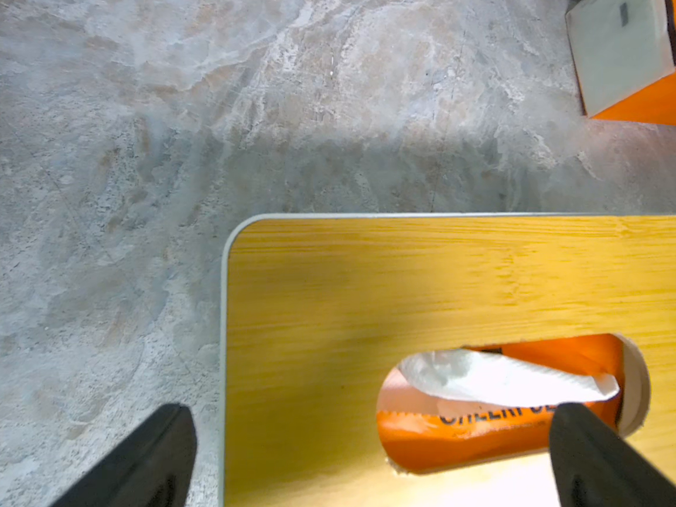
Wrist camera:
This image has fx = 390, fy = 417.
To centre the orange tissue pack located at (454, 441) in the shot, which way should the camera pan, right or left?

Right.

In an upside-down mirrored copy of this picture, flipped only top to bottom, which half holds the orange tissue pack located at (454, 441): right or left?

Right.

